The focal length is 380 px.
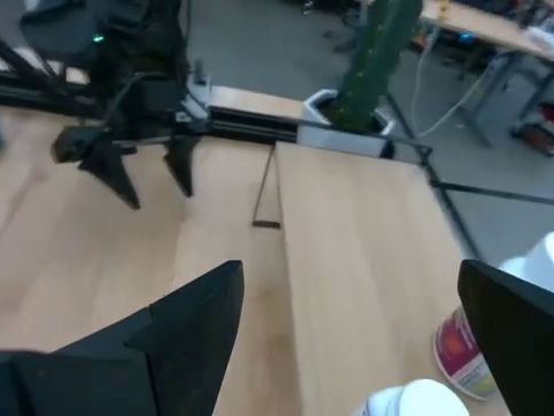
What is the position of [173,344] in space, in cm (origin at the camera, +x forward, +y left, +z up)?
(6.8, 1.8, -2.4)

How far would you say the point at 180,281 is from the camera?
0.458m

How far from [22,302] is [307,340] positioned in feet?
1.011

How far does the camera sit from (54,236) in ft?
1.532

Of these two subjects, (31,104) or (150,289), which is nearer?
(150,289)

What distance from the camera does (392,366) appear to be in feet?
0.896

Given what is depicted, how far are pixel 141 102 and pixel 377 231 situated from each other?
0.301 meters

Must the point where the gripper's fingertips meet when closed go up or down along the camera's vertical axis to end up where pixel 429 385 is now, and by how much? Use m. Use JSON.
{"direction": "down", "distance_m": 0.073}

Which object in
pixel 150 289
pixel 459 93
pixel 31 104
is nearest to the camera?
pixel 150 289

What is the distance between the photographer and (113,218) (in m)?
0.504

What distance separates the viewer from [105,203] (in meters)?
0.519

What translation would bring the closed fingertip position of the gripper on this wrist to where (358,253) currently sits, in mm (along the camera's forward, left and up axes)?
(243, -56, -24)

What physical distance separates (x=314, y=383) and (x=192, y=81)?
2.134 ft

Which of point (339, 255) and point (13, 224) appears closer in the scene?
point (339, 255)

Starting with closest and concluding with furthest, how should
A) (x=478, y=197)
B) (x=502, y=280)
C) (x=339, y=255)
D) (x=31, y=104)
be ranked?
(x=502, y=280) → (x=339, y=255) → (x=31, y=104) → (x=478, y=197)

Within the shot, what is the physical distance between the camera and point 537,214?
2.313 metres

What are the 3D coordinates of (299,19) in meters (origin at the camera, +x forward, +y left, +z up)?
(4.002, -0.249, 2.023)

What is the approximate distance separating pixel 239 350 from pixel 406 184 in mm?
275

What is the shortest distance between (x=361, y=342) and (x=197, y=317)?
0.779ft

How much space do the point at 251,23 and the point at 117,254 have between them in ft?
11.771

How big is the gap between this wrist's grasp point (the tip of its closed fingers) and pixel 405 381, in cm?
20.7

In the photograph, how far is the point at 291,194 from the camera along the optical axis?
38.9 cm

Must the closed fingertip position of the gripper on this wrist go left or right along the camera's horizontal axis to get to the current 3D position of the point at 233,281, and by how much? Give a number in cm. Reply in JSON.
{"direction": "left", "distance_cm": 3.2}

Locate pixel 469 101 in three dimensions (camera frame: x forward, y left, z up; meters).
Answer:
(3.285, -1.774, 0.987)

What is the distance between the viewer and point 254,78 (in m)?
2.807

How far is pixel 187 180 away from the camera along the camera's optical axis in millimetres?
512

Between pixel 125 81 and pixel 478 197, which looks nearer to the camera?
pixel 125 81
